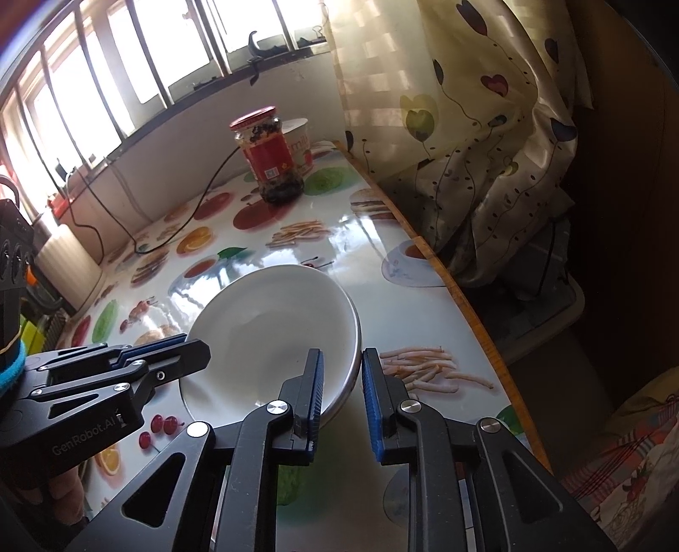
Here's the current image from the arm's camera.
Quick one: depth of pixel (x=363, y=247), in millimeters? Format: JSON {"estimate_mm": 245}
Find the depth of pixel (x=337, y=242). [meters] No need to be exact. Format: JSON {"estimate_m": 0.26}
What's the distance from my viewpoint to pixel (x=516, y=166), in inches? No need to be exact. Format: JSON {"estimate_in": 11}
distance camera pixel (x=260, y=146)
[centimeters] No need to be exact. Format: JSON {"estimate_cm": 29}
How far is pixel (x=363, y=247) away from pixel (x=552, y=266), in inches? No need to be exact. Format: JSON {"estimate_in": 17}
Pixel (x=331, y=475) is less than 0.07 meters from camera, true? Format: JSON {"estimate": false}
